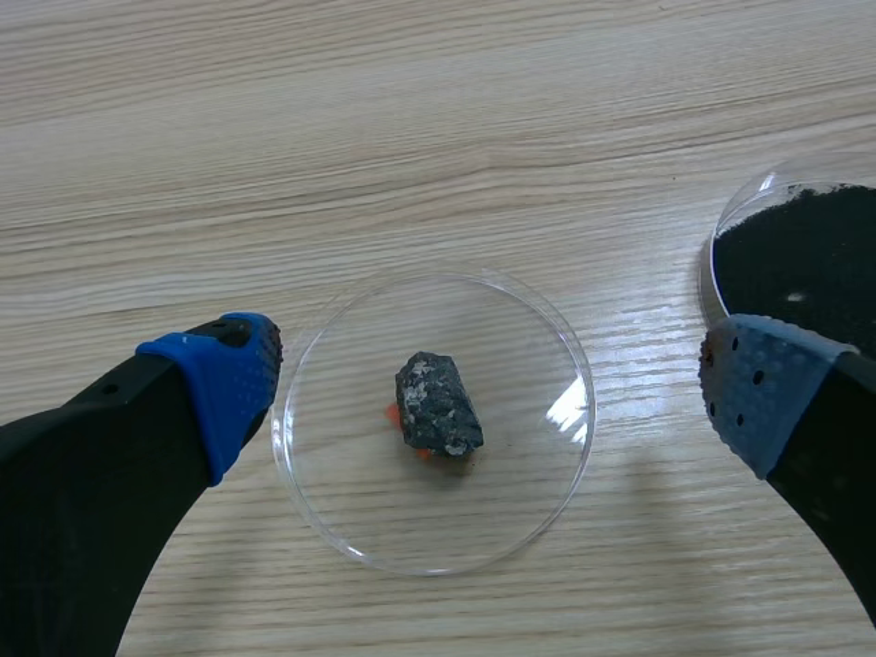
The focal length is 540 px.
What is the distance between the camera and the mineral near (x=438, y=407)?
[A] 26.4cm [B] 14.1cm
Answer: B
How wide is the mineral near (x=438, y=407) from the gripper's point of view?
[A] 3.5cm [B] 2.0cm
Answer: B
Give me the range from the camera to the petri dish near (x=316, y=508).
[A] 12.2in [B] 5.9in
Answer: B
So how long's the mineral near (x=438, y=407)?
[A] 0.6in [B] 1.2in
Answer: B
